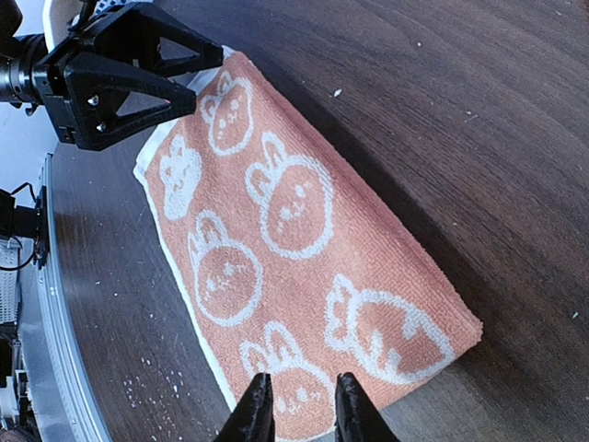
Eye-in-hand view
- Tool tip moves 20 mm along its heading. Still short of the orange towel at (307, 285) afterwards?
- Yep
